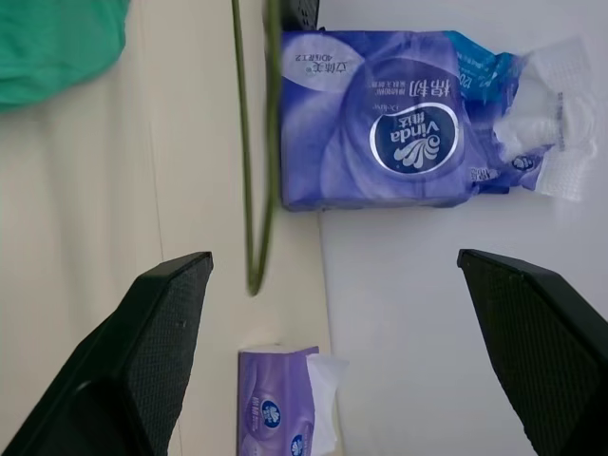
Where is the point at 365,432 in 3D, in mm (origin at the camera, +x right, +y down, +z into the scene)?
(115, 367, 661)

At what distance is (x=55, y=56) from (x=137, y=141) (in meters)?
0.088

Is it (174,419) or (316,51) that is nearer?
(174,419)

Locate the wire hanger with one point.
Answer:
(272, 143)

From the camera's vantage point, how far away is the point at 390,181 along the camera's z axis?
0.509 meters

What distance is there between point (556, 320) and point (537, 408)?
1.9cm

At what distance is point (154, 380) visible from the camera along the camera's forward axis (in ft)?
0.218

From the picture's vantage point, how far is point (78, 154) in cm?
22.2

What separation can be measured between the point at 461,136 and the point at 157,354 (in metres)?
0.544

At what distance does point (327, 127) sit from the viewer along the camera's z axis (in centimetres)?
50.4

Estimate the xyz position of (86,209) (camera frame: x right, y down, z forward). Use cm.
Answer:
(-13.1, -1.1, 22.6)

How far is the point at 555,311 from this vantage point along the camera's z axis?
0.066 meters

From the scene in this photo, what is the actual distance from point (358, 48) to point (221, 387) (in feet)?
1.513

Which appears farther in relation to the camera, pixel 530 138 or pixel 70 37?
pixel 530 138

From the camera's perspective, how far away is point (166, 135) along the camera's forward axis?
30.5cm

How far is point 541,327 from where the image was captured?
69 millimetres

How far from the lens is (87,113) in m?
0.230

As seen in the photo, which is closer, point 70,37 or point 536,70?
point 70,37
